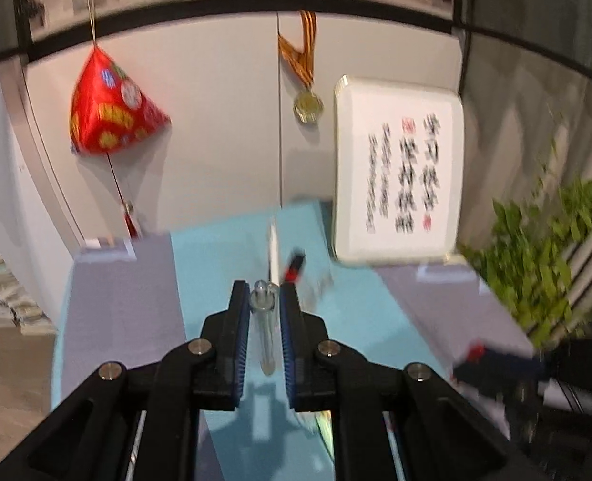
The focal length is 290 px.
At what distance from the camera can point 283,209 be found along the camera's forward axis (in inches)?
18.93

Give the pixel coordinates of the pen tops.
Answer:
(274, 254)

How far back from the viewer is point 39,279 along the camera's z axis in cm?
54.5

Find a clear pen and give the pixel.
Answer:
(265, 330)

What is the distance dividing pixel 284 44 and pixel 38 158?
1.853 ft

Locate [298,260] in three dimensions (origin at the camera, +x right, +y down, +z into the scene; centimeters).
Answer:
(0.2, 1.7, 25.4)

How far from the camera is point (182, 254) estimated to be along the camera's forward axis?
396mm

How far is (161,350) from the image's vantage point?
28.5 centimetres

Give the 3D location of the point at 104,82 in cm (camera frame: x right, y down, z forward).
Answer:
(-29.7, -24.4, 33.5)

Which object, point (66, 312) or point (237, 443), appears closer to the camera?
point (237, 443)

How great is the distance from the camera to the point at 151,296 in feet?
1.10

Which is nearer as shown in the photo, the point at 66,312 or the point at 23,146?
the point at 66,312

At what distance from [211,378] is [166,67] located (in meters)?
0.54

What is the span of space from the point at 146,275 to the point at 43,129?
406 millimetres

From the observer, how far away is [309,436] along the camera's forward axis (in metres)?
0.23

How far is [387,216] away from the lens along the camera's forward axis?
375mm

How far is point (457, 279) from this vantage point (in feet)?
1.23

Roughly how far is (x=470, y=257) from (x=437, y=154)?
0.40 meters

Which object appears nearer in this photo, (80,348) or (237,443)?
(237,443)
